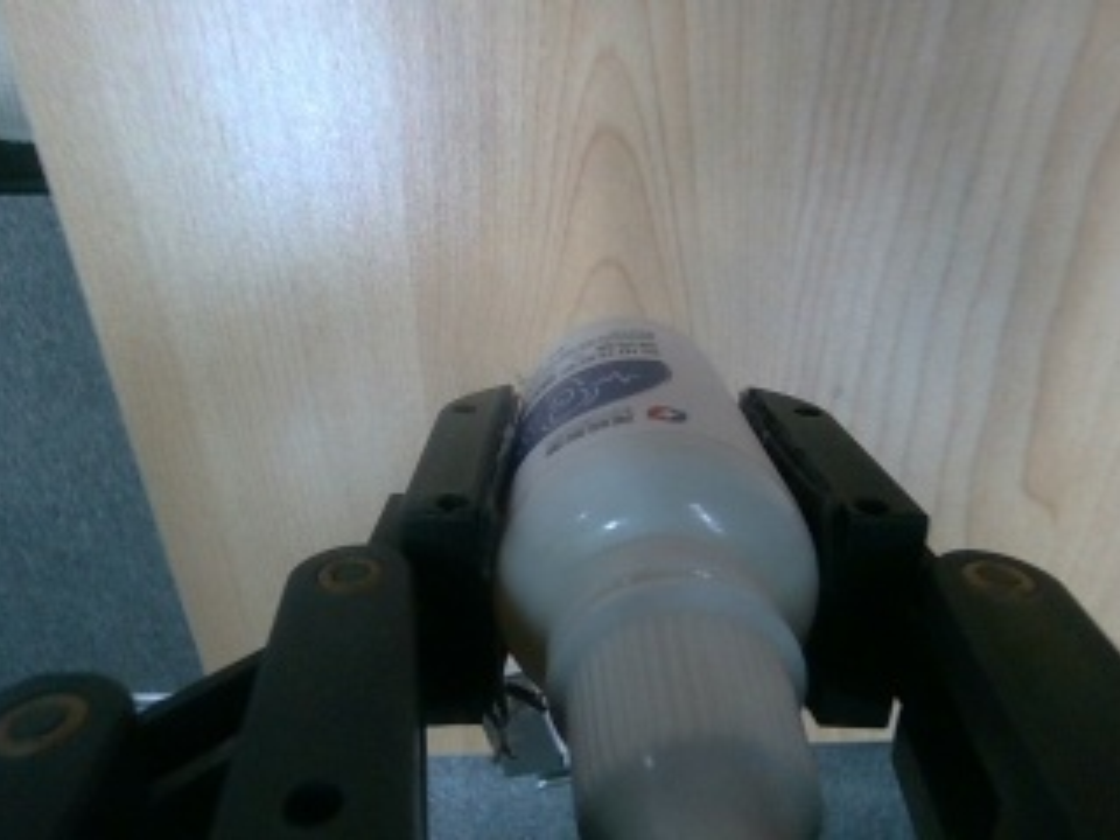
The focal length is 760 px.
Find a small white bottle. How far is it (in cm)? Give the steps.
Pixel: (659, 551)
Opposite edges: (498, 581), (813, 576)
Apparent span = √((813 - 498)² + (581 - 576)²) = 315 px
Actual span ≈ 3.1 cm
Depth = focal length · actual span / apparent span = 760 · 3.1 / 315 = 7.5 cm
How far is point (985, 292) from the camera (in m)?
0.19
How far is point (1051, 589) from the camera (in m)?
0.07
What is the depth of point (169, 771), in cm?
6.4
